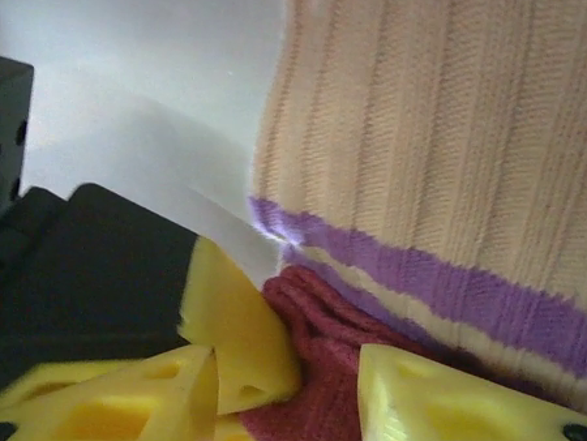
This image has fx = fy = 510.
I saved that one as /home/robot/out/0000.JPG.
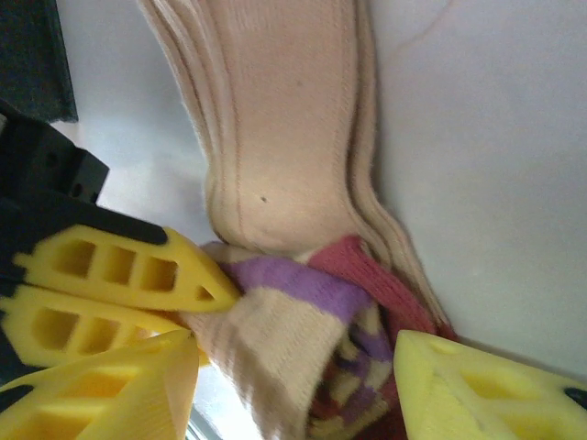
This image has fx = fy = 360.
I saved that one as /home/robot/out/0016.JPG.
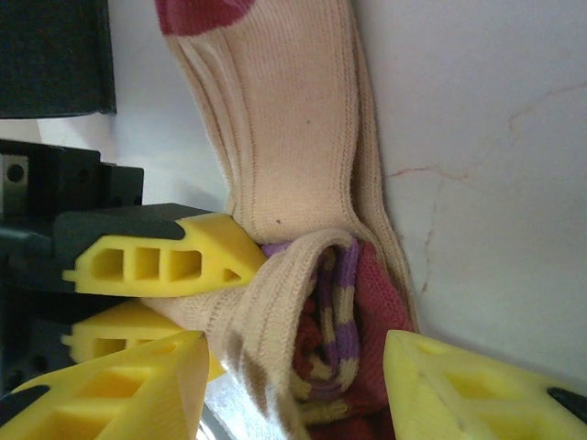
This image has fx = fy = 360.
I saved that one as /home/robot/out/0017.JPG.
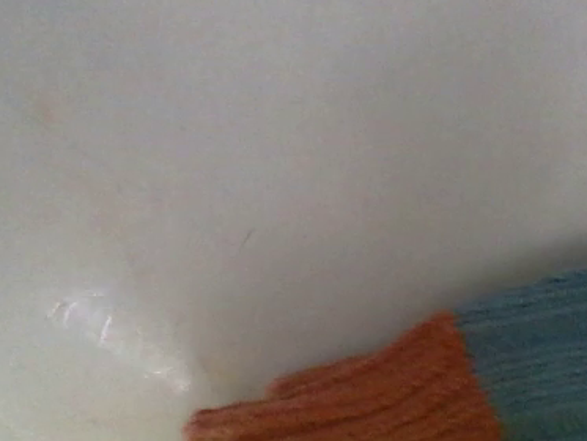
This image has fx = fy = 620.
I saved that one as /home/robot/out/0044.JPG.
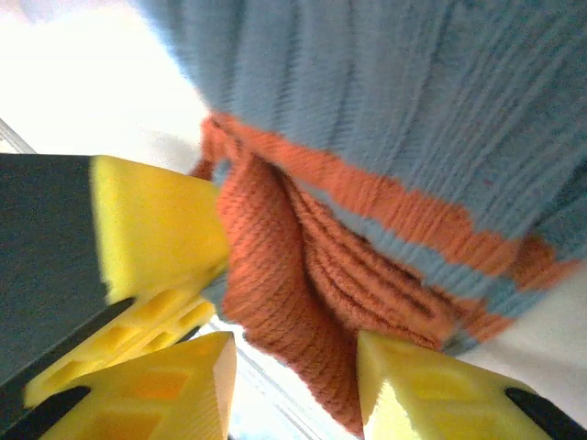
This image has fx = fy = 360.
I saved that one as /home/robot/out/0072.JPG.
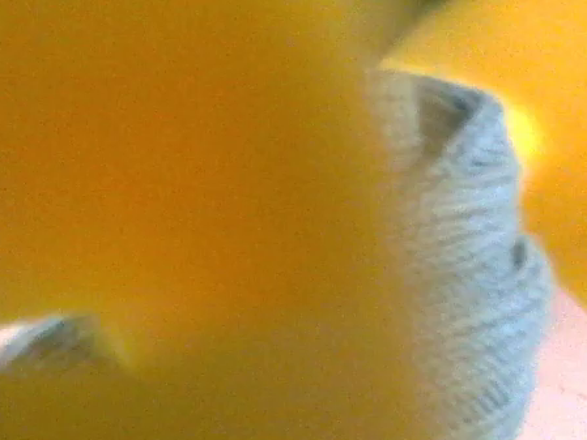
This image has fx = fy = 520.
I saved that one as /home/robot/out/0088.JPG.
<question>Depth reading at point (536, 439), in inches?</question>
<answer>About 8.7 inches.</answer>
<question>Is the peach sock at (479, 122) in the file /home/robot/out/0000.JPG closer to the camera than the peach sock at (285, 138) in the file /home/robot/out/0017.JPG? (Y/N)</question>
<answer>Y.</answer>
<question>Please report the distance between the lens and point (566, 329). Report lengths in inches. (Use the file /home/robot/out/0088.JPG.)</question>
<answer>About 9.8 inches.</answer>
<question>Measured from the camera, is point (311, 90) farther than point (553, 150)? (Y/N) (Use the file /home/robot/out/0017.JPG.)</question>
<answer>Y.</answer>
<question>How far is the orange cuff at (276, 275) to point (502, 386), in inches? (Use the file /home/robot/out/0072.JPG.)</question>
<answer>About 2.0 inches.</answer>
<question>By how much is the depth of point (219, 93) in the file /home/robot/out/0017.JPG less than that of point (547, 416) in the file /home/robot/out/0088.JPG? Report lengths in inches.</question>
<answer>3.7 inches.</answer>
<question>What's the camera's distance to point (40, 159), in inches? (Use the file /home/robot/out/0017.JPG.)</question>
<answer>About 5.2 inches.</answer>
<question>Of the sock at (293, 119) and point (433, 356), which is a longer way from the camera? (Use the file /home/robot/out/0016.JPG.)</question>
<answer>The sock at (293, 119).</answer>
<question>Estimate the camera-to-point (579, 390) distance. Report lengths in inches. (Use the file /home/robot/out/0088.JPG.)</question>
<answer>About 9.2 inches.</answer>
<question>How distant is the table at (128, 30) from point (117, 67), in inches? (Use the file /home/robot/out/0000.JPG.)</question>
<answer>About 0.7 inches.</answer>
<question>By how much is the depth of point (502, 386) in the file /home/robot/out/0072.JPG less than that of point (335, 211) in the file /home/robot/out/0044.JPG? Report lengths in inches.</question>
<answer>0.8 inches.</answer>
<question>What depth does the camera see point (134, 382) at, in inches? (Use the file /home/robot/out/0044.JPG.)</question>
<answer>About 3.8 inches.</answer>
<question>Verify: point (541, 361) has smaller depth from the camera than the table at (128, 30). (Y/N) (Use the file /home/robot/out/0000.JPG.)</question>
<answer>Y.</answer>
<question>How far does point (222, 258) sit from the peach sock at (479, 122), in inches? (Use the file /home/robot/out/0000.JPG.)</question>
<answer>About 2.5 inches.</answer>
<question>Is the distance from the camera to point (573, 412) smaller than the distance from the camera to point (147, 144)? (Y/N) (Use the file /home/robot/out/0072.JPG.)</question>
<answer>Y.</answer>
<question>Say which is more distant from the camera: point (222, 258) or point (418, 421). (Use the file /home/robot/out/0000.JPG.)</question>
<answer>Point (222, 258).</answer>
